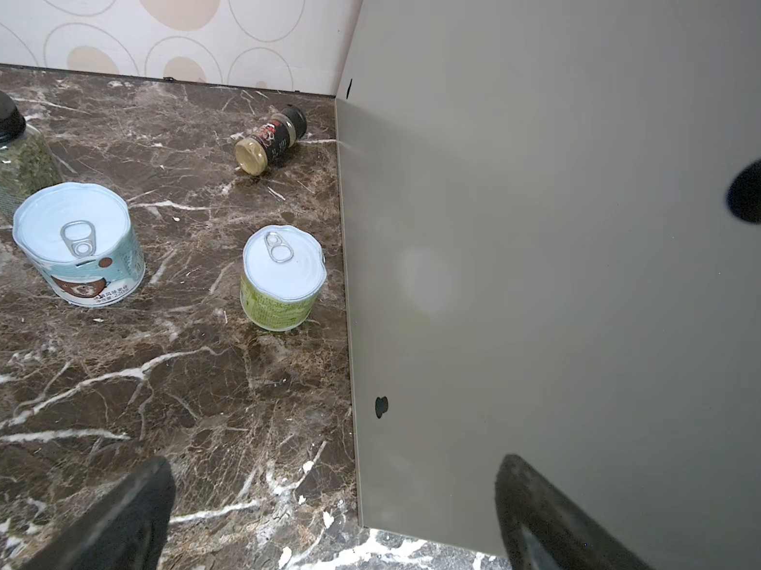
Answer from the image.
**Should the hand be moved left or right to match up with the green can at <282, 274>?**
My answer: left.

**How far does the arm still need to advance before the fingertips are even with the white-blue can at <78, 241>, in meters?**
Something like 0.175 meters.

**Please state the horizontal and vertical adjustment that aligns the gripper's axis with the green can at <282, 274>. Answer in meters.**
You'd move 0.041 meters to the left and 0.027 meters down.

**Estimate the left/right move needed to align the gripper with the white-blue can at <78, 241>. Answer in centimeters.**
I'd say 18.8 centimeters to the left.

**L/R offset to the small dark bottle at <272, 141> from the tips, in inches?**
Something like 2.7 inches to the left.

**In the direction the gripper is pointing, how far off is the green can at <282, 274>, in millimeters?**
197 millimeters more.

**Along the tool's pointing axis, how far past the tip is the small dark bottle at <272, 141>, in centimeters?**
Roughly 36.8 centimeters ahead of the tips.

